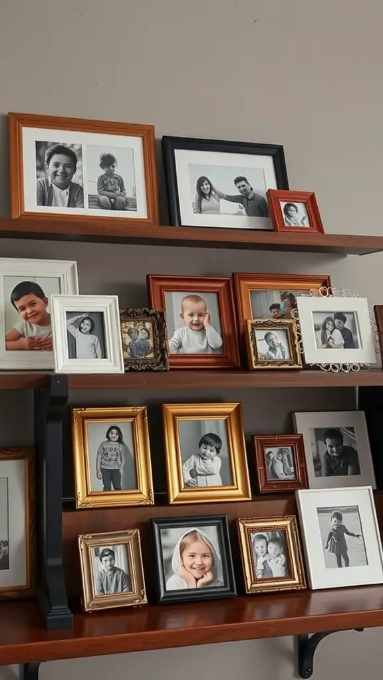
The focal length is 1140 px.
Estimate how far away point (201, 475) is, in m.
2.898
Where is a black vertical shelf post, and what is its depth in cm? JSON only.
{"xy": [50, 502], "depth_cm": 260.9}
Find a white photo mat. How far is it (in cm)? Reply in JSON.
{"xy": [84, 141], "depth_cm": 298.7}
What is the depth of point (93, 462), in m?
2.830
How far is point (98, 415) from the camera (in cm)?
286.0
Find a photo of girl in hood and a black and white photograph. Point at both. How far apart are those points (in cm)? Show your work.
Photo of girl in hood: at (195, 562), depth ≈ 276.3 cm
Black and white photograph: at (110, 455), depth ≈ 284.3 cm
Offset in the image plane ≈ 32.9 cm
Depth offset = 284.3 - 276.3 = 8.0 cm
Straight-line distance = √(offset in the image plane² + depth offset²) = √(32.9² + 8.0²) = 33.9 cm
